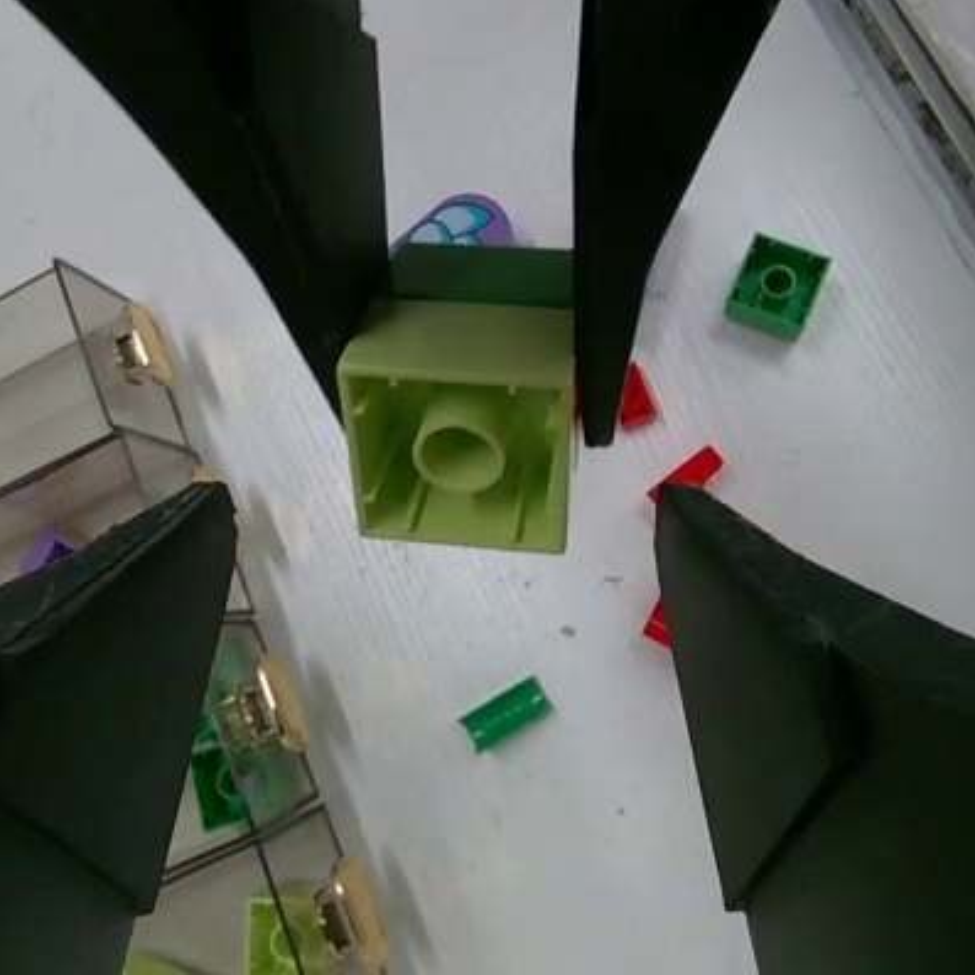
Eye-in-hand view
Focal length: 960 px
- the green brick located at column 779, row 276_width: 3.3 cm
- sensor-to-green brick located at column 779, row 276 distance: 38.0 cm
